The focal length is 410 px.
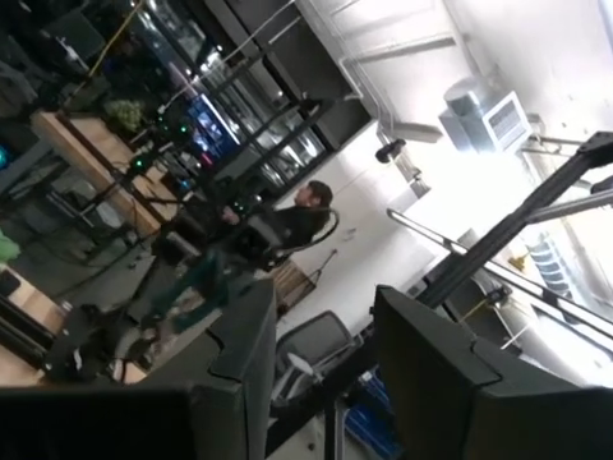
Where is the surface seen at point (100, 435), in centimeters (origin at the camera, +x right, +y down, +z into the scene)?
(-1.8, 1.8, 3.5)

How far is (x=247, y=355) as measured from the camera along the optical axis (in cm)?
6.8

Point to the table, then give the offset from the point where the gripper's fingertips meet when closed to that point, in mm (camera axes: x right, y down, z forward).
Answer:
(96, 156), offset (-1012, -371, 1836)

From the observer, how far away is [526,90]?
3.142 meters

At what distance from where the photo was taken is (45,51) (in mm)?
4043

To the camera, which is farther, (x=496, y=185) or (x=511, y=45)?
(x=496, y=185)

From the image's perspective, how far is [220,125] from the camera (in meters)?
3.561

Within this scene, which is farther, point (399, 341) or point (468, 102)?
point (468, 102)

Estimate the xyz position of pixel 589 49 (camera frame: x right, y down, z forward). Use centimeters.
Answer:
(167.8, -107.3, 248.7)

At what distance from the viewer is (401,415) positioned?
0.083 metres

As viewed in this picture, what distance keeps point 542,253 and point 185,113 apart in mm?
3290

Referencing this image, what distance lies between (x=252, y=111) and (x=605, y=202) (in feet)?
16.013

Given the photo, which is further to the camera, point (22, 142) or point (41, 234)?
point (41, 234)

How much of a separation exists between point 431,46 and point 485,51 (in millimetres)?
668

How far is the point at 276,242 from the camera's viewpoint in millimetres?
538

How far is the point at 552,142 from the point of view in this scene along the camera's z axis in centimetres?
331.3

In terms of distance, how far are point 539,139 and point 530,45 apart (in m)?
0.871

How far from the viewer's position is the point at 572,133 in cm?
307.3
